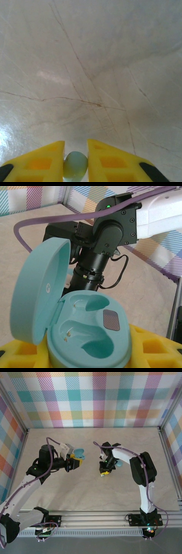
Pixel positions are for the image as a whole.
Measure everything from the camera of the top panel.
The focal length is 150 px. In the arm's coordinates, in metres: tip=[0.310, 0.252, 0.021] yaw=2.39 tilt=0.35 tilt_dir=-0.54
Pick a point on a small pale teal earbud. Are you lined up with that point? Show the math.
Small pale teal earbud: at (75, 165)
Where the gripper would land: (75, 147)
Error right in the image ≈ 0.004 m
Error up in the image ≈ -0.001 m
Image right, in the arm's axes = (cos(yaw), sin(yaw)) = (cos(2.39), sin(2.39)) = (-0.731, 0.683)
Image up, in the arm's axes = (-sin(yaw), cos(yaw)) = (-0.683, -0.731)
Move = error right × image right + error up × image up = 0.004 × (-0.731, 0.683) + (-0.001) × (-0.683, -0.731) = (-0.002, 0.003) m
New position = tip + move = (0.310, 0.252) + (-0.002, 0.003) = (0.308, 0.255) m
Distance to move = √((-0.002)² + 0.003²) = 0.004 m
Lined up (within 0.02 m)? 0.004 < 0.02, so yes
